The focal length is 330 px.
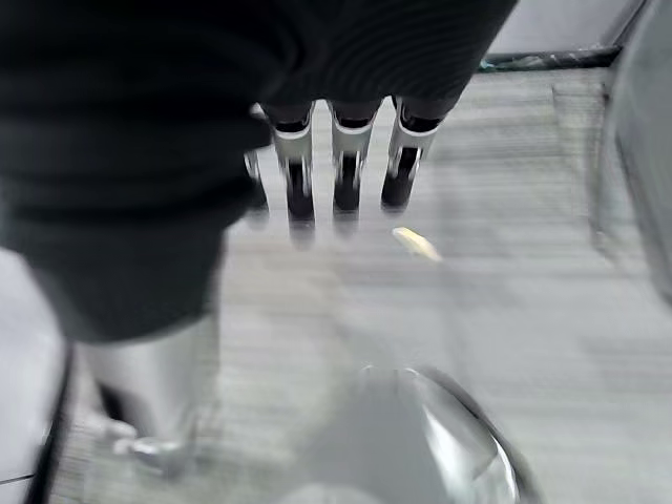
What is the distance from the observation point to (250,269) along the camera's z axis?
27.17 inches

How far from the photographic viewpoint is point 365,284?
641 millimetres

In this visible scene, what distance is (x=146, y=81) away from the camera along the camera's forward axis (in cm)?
4.3

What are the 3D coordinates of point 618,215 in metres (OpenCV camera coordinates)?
(0.554, -0.097, 0.609)

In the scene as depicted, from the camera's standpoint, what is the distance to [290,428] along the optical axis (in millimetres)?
576

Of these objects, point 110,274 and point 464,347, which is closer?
point 110,274

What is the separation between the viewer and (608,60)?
670 millimetres

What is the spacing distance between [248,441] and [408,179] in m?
0.572

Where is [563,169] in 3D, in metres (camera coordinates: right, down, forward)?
(0.484, -0.196, 0.656)

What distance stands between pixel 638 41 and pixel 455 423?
0.750 meters

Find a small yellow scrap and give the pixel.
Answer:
(419, 245)

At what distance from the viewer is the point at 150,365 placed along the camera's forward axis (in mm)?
76

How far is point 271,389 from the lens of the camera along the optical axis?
604 millimetres

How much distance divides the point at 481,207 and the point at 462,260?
122 millimetres

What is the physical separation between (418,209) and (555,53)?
1.438 ft

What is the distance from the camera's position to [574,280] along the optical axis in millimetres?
589

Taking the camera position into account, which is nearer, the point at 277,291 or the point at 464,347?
the point at 464,347
